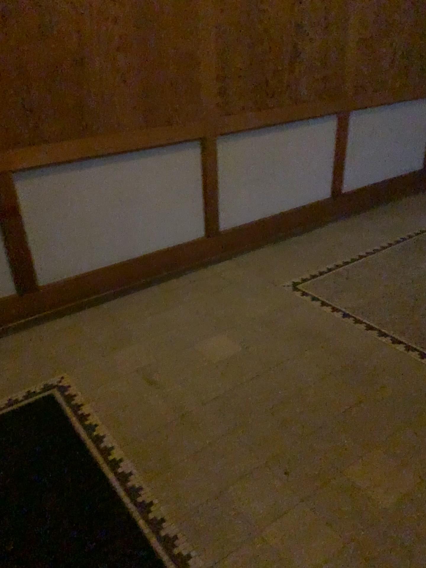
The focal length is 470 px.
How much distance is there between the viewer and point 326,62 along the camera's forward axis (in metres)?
3.30

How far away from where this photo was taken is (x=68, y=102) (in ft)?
7.84

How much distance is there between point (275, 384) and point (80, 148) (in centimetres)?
158

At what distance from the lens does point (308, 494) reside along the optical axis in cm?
167

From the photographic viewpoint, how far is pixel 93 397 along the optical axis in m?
2.16

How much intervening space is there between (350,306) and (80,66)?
196cm

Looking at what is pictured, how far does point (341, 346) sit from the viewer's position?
8.03ft

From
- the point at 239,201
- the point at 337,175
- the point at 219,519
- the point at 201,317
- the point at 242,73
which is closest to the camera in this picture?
the point at 219,519

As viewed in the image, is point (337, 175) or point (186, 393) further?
point (337, 175)

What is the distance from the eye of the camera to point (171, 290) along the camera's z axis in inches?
119

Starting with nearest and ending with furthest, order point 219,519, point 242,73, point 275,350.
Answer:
1. point 219,519
2. point 275,350
3. point 242,73

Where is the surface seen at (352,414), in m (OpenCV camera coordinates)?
(0.60, 0.58, 2.01)

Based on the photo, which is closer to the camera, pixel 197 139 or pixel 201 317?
pixel 201 317

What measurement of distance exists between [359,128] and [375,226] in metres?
0.79

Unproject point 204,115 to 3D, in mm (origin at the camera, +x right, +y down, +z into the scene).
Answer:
(-48, -990, 2889)

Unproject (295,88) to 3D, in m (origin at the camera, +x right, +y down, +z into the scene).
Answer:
(0.57, -1.29, 3.23)

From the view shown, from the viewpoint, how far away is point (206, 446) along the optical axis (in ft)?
6.19

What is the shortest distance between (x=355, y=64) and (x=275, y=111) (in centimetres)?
81

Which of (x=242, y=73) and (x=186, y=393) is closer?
(x=186, y=393)

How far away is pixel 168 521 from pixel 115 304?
153cm

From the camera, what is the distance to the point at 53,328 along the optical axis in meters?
2.69

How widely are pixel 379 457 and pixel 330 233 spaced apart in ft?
7.37

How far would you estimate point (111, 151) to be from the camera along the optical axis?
2.63m
